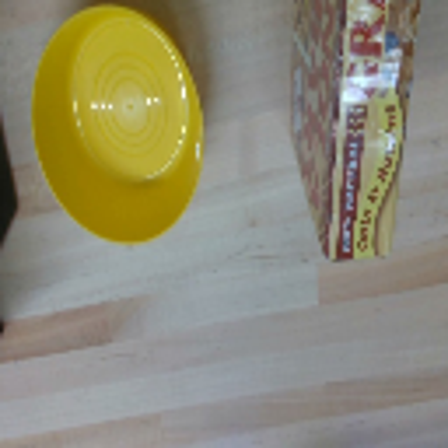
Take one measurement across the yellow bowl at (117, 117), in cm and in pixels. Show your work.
True span ~ 12.5 cm
Edges: (33, 126), (201, 126)
Span in the image = 201 - 33 = 168 px
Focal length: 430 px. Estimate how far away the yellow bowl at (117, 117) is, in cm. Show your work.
Distance = focal length * true span / span in the image = 430 * 12.5 / 168 = 32.0 cm
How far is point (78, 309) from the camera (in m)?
0.402
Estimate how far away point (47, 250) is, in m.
0.382
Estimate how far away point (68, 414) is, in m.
0.442
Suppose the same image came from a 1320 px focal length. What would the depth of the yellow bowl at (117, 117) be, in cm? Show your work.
Distance = focal length * true span / span in the image = 1320 * 12.5 / 168 = 98.2 cm
